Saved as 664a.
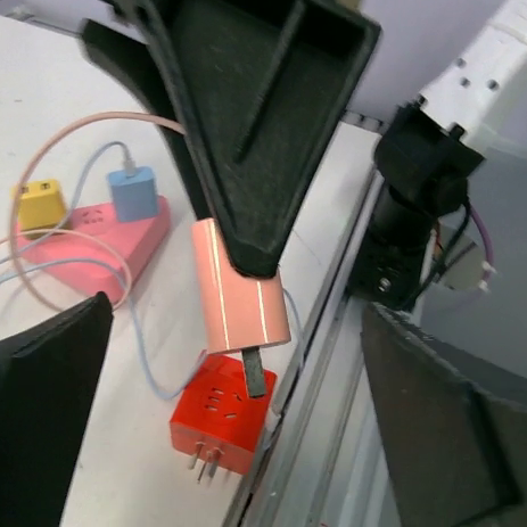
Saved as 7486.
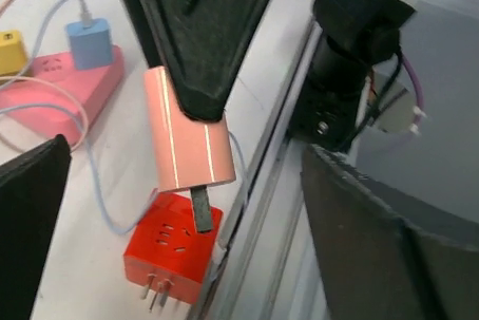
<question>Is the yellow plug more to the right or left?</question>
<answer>Left.</answer>
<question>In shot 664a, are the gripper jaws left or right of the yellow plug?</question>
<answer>Right.</answer>
